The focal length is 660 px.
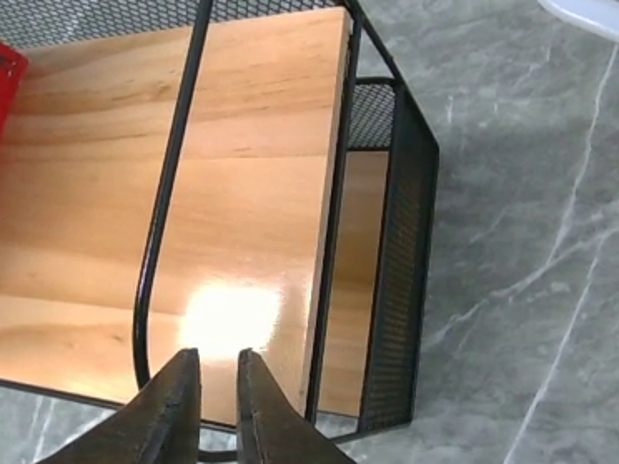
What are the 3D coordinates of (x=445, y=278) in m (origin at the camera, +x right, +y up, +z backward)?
(0.075, -0.027, -0.375)

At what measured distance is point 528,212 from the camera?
1.206 ft

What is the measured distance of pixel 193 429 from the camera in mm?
134

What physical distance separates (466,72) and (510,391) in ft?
0.598

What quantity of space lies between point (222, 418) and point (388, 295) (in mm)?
114

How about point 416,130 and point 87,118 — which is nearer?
point 87,118

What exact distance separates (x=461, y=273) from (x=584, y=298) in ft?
0.205

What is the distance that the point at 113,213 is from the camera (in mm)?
259

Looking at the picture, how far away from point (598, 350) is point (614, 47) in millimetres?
160

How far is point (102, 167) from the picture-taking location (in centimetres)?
26.6

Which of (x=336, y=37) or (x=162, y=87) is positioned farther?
(x=162, y=87)

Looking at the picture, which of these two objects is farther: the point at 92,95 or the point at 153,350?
the point at 92,95

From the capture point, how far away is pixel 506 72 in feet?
1.272

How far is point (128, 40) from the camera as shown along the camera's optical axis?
27.4cm

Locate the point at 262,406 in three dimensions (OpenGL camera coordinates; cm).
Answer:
(-0.8, -2.8, -10.3)

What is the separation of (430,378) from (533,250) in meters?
0.088

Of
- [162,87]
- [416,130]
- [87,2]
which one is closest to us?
[162,87]

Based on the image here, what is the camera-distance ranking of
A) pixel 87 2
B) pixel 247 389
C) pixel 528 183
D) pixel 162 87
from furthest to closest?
pixel 87 2
pixel 528 183
pixel 162 87
pixel 247 389

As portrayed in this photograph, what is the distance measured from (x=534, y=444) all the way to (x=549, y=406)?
21 mm

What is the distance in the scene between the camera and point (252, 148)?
0.242 metres

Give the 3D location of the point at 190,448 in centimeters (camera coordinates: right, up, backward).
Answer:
(-2.4, -4.4, -12.7)

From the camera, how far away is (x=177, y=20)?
0.481 meters

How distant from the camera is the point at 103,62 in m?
0.277
